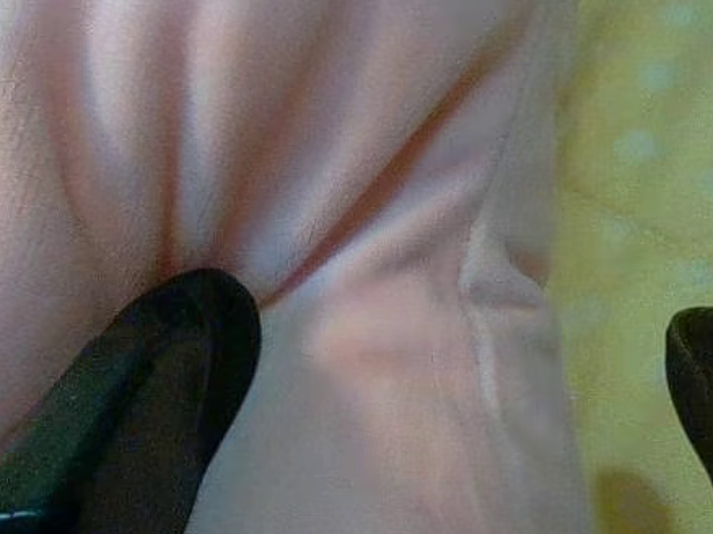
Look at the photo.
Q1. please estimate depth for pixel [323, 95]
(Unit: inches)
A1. 4.0in

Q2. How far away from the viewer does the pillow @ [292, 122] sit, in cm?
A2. 10.1cm

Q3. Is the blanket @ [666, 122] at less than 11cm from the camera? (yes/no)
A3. no

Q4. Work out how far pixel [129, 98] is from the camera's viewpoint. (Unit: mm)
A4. 89mm

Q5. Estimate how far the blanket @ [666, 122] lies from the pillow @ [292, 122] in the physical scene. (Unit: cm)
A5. 11.9cm

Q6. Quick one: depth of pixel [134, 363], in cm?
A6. 7.4cm

